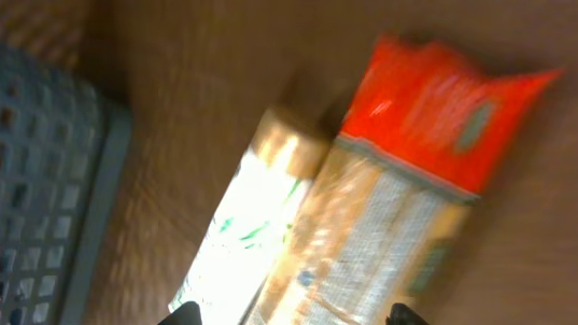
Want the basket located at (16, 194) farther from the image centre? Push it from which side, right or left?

right

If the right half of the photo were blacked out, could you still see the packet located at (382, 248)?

no

